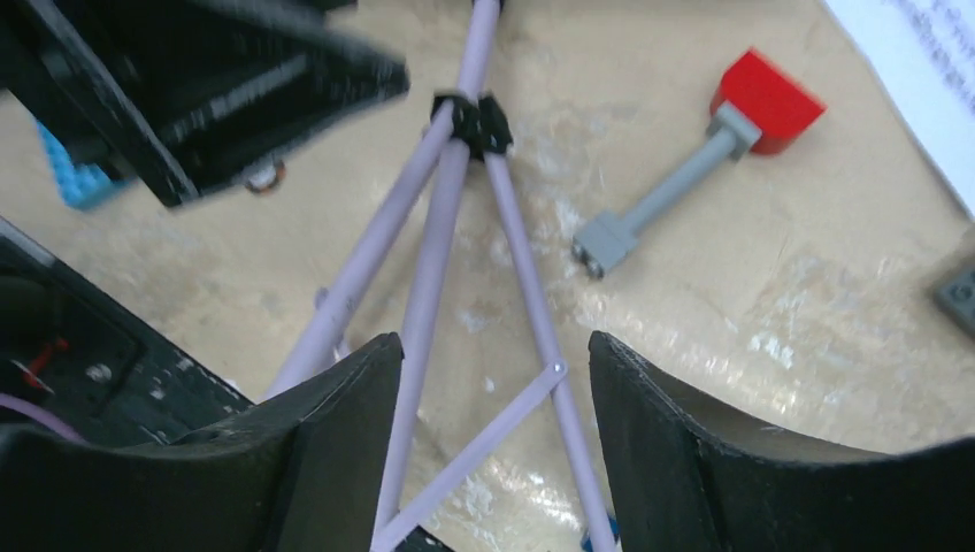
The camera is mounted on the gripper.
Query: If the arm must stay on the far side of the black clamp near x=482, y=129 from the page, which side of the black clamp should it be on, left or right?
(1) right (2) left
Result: (2) left
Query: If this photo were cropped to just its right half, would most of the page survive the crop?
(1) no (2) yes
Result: (2) yes
